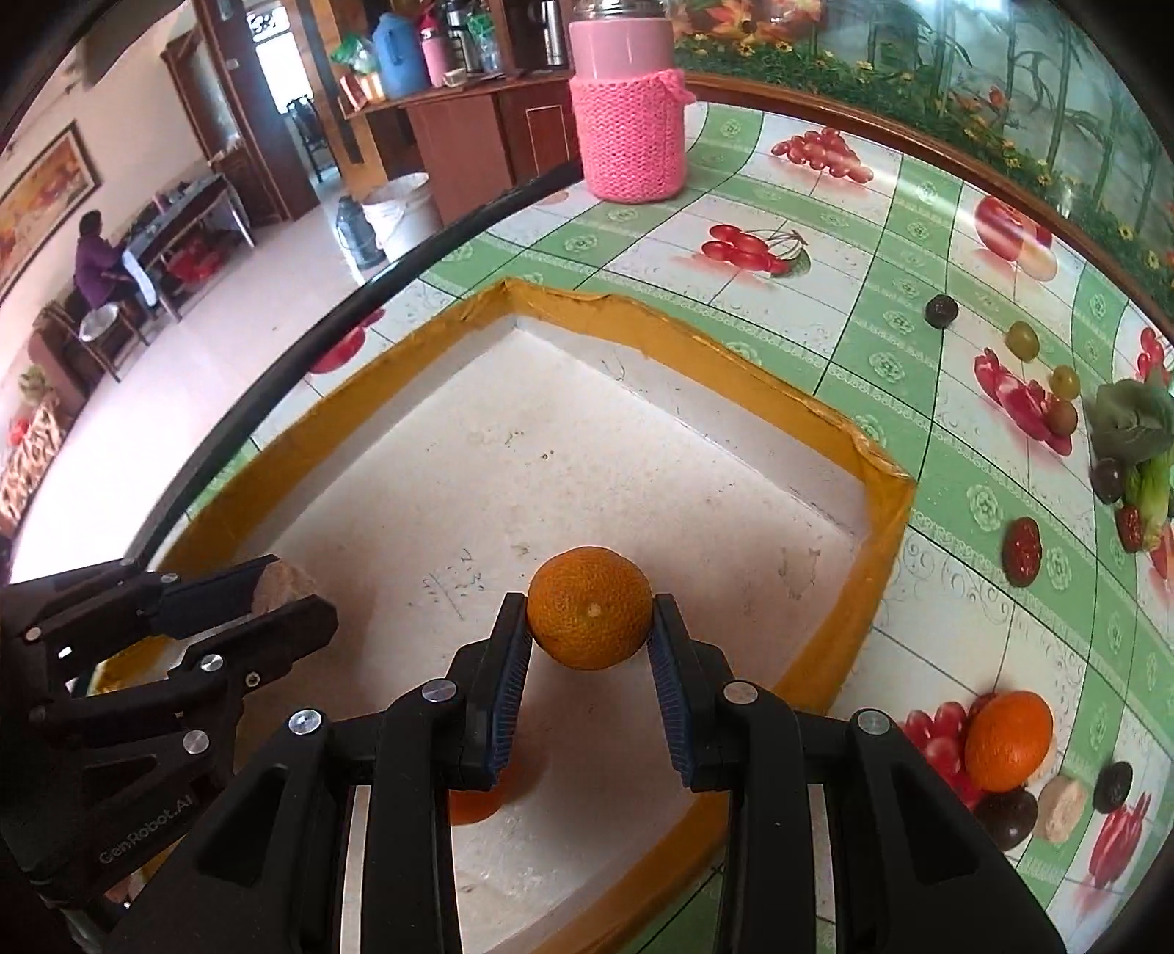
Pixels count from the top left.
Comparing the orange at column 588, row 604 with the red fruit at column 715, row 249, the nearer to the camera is the orange.
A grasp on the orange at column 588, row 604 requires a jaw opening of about 3.1cm.
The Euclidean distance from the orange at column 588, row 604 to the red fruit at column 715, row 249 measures 23.1cm.
